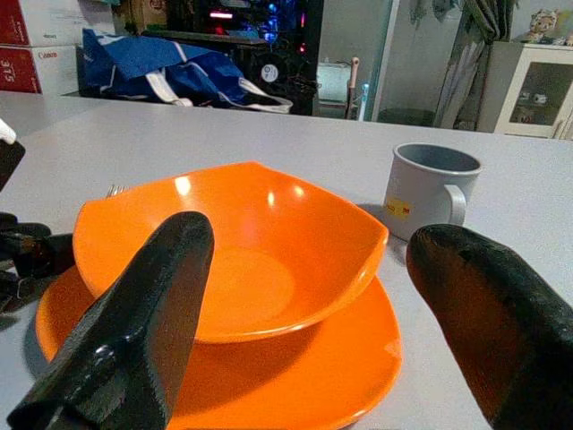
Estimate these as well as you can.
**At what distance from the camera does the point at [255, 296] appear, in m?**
0.25 m

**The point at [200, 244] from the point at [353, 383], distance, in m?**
0.14 m

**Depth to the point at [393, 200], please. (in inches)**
14 in

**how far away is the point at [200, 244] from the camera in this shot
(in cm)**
9 cm

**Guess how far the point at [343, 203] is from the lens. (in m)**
0.27 m

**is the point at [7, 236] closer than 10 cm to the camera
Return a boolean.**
False

